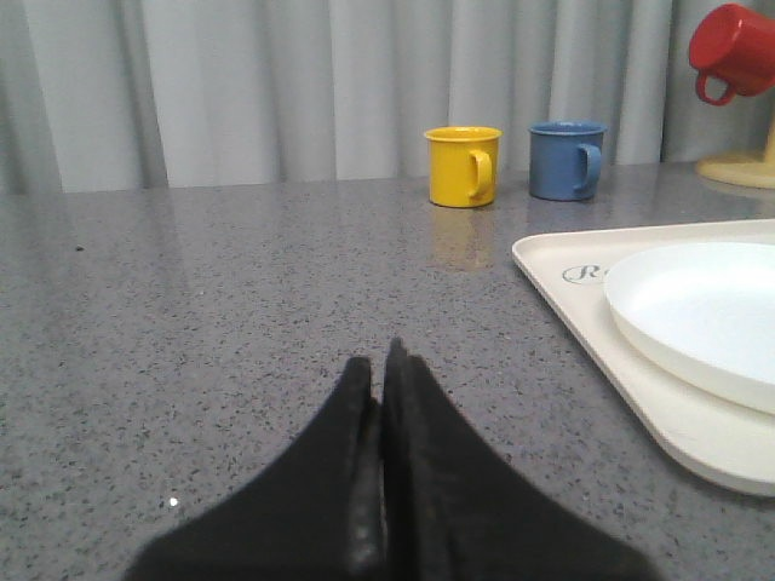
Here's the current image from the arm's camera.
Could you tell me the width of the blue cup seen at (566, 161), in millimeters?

About 75 mm, judging by the image.

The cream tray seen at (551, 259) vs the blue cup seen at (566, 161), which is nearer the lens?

The cream tray is closer to the camera.

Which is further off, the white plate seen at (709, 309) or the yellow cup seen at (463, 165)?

I think the yellow cup.

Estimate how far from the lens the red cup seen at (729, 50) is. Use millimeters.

Approximately 584 mm.

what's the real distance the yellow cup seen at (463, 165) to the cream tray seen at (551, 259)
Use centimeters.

It's about 17 cm.

